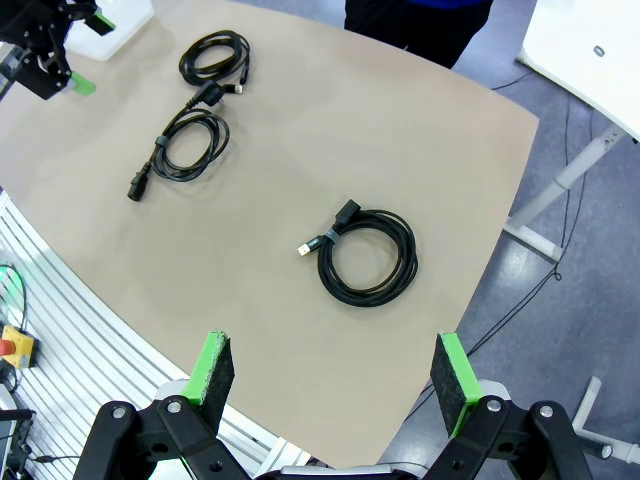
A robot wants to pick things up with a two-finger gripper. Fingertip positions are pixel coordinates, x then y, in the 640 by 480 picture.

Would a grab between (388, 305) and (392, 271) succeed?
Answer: No

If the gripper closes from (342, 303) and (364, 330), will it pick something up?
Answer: No

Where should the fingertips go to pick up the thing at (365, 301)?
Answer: [[387, 260], [423, 265]]

